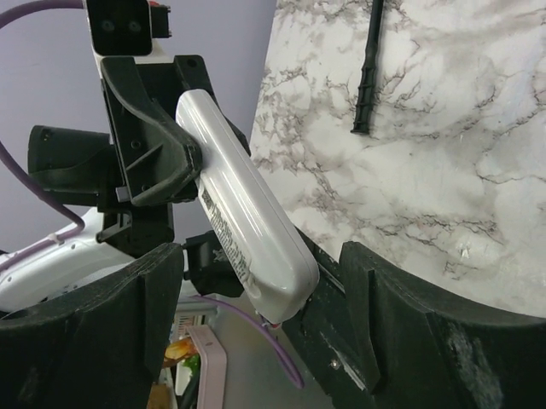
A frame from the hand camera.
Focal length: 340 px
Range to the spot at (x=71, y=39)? 573 mm
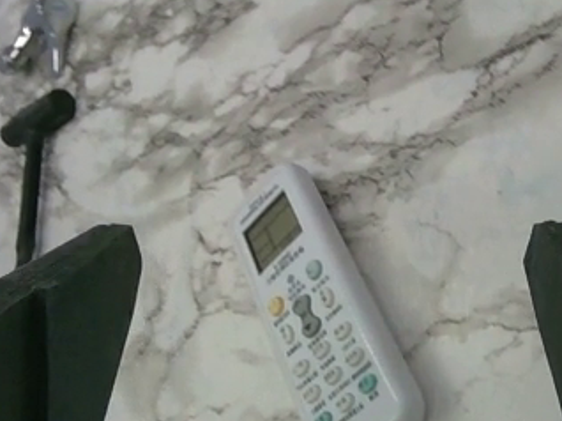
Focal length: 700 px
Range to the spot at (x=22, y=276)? 117 mm
